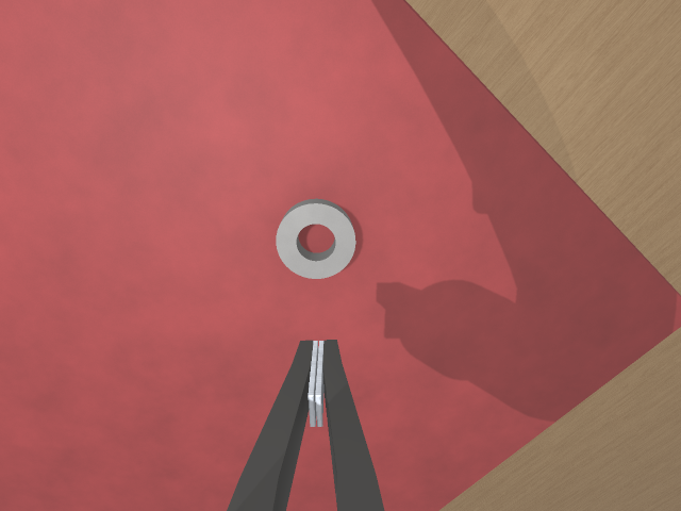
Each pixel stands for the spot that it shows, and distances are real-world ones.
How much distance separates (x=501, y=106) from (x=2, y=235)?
0.417 m

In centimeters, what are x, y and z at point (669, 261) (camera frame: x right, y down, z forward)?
(133.0, 2.4, 128.1)

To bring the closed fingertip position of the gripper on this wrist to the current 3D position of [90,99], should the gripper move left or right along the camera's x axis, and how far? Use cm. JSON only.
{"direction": "left", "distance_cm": 17.1}

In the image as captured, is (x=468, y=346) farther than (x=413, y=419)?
No

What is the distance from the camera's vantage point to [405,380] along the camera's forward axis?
0.339 m

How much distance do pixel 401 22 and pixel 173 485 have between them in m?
0.526

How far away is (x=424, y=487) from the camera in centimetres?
40.3

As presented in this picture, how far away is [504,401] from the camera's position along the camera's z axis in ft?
1.170

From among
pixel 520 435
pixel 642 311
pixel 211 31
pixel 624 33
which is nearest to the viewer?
pixel 211 31

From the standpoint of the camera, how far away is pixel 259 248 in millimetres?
278

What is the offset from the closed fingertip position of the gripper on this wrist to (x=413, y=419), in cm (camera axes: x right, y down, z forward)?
(9.3, 13.7, 20.0)

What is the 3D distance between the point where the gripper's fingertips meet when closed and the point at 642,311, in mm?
354

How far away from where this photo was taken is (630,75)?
102.6 cm

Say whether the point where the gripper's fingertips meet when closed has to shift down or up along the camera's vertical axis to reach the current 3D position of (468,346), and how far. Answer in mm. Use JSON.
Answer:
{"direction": "down", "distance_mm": 44}

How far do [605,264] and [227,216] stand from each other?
350 mm

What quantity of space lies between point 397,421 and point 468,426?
8.5 centimetres

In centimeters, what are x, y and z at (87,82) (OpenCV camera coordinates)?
(-18.0, -12.3, 22.7)

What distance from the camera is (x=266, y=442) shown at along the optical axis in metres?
0.104

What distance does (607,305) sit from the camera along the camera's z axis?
0.316m

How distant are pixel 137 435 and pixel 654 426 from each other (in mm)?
2334

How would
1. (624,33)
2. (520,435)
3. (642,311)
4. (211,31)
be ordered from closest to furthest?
(211,31) < (642,311) < (520,435) < (624,33)

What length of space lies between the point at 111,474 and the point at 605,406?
79.81 inches

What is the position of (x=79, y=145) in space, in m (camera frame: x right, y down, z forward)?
(-0.198, -0.084, 0.241)

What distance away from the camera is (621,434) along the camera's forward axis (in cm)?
163.7

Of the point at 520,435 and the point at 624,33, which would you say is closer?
the point at 520,435

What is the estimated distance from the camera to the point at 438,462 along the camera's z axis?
388 mm

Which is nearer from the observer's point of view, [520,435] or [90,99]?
[90,99]
